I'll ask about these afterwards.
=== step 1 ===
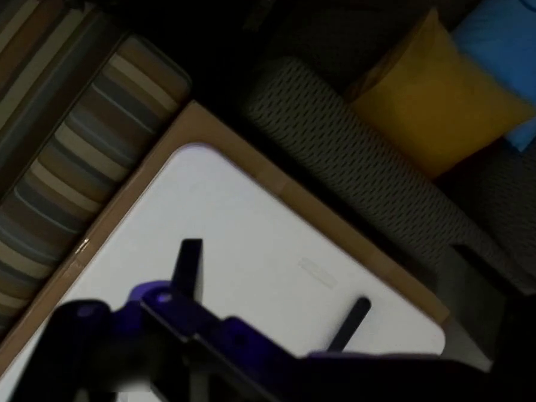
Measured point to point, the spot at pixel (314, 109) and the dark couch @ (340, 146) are 7.8 cm apart.
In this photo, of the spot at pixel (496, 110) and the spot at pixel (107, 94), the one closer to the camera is the spot at pixel (107, 94).
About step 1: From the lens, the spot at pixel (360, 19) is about 82.7 cm away.
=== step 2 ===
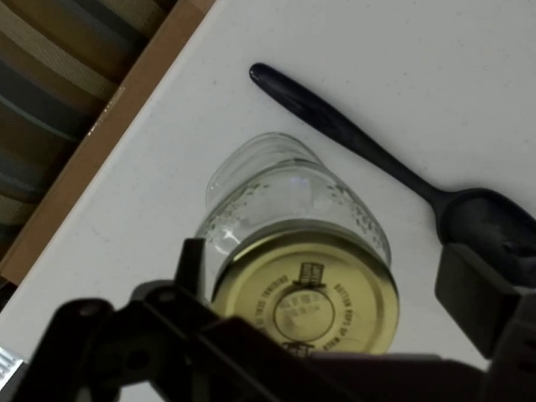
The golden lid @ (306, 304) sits 14.8 cm from the camera.
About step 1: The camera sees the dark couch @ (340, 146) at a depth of 74.9 cm.
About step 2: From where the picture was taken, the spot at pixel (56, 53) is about 33.2 cm away.
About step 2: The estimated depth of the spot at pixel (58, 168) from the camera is 37.1 cm.
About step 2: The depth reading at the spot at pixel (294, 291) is 14.7 cm.
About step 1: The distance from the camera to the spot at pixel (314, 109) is 72.6 cm.
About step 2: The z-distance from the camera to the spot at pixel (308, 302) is 14.7 cm.
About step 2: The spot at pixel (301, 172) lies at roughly 18.7 cm from the camera.
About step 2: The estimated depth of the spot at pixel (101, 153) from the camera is 33.3 cm.
